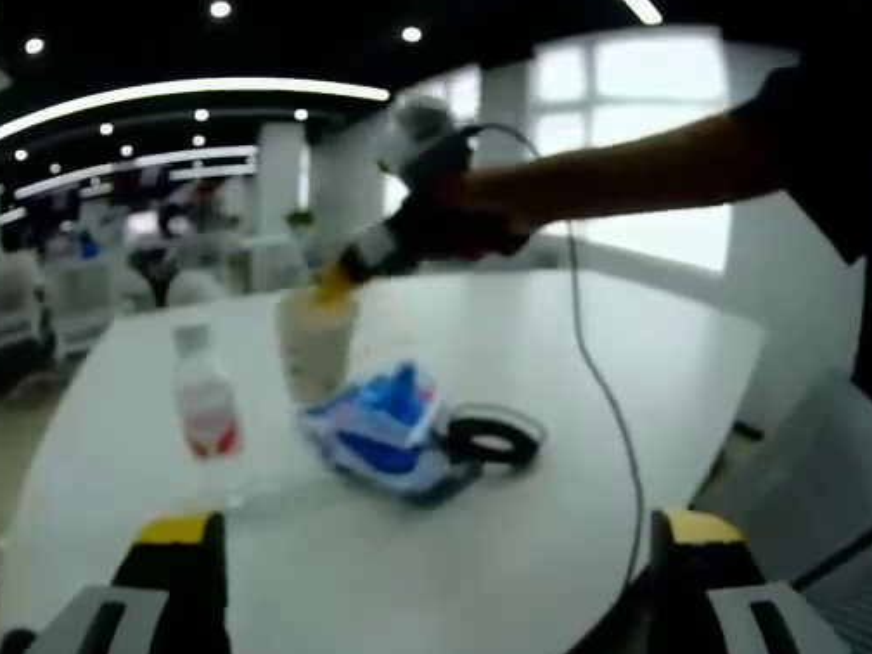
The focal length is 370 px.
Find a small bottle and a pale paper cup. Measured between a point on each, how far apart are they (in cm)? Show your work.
Small bottle: at (208, 424), depth ~ 25.1 cm
Pale paper cup: at (312, 329), depth ~ 26.7 cm
Difference across the image ~ 11.5 cm
Depth difference = 26.7 - 25.1 = 1.6 cm
Total distance = sqrt(difference across the image**2 + depth difference**2) = sqrt(11.5**2 + 1.6**2) = 11.6 cm
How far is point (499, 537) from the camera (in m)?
0.29
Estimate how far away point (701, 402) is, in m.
0.53
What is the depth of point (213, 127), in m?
4.17
